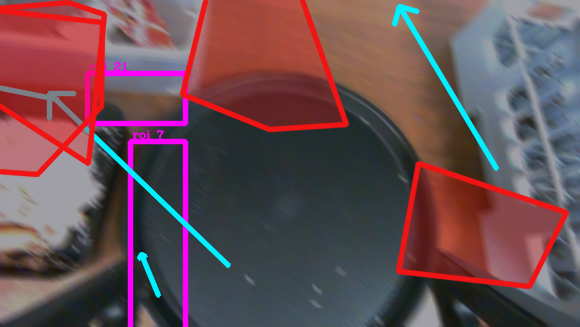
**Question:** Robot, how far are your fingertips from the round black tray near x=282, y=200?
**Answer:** 25.9cm

